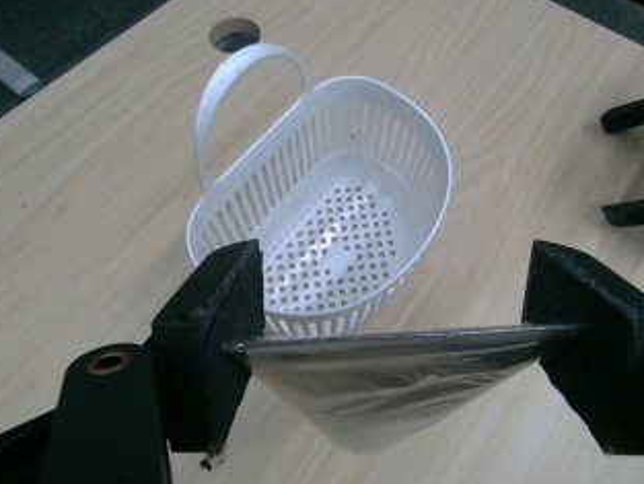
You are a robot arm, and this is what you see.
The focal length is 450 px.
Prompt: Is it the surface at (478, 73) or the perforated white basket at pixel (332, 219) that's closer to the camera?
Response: the perforated white basket at pixel (332, 219)

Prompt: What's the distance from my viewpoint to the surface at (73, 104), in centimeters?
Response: 40.7 centimeters

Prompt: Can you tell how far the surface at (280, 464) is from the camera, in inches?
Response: 11.1 inches

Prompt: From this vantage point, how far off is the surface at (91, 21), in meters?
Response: 1.353 meters

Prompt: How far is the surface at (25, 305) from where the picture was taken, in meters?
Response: 0.331 meters

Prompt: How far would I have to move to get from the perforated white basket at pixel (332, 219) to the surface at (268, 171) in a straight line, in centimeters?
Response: 8.2 centimeters

